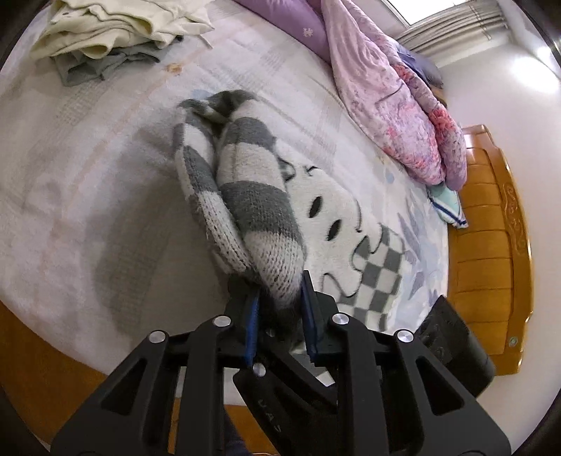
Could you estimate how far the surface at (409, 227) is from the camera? Roughly 68.5cm.
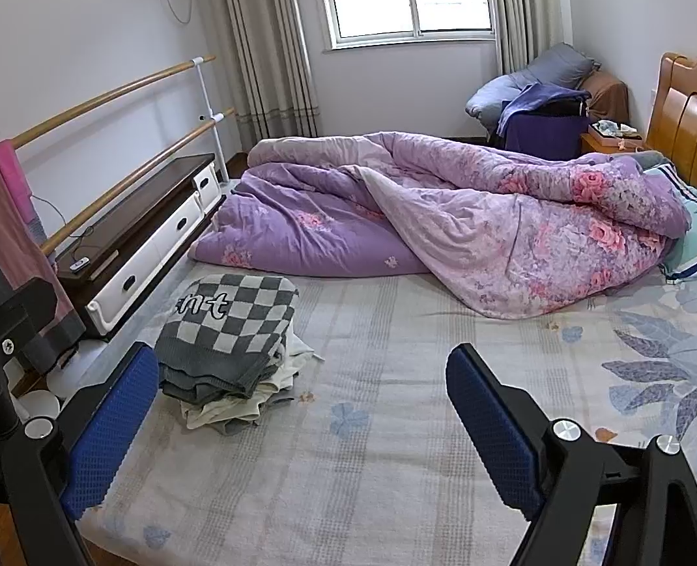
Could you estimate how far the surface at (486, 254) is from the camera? Roughly 109.0cm.
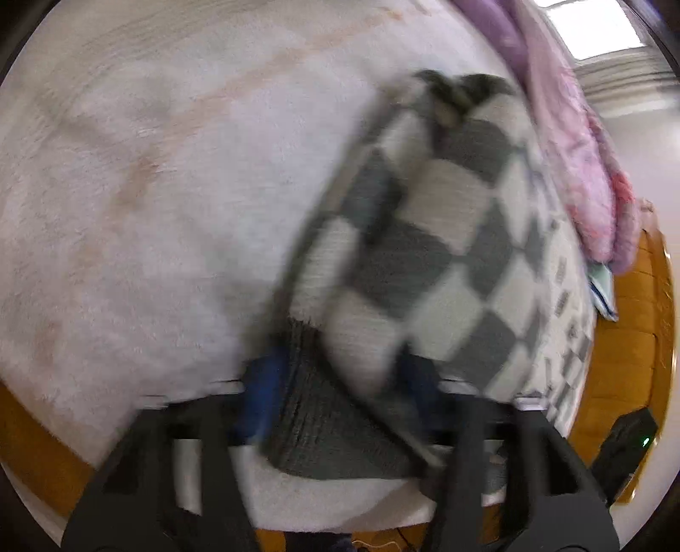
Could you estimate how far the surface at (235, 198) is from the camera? Roughly 12.5cm.
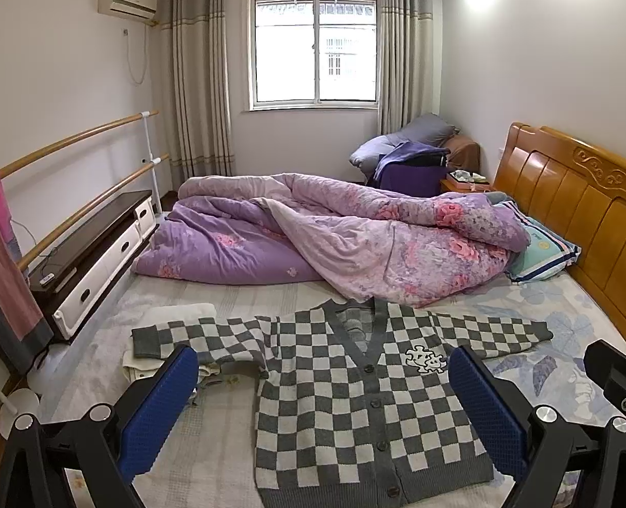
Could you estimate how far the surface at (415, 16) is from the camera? Roughly 247.0cm.
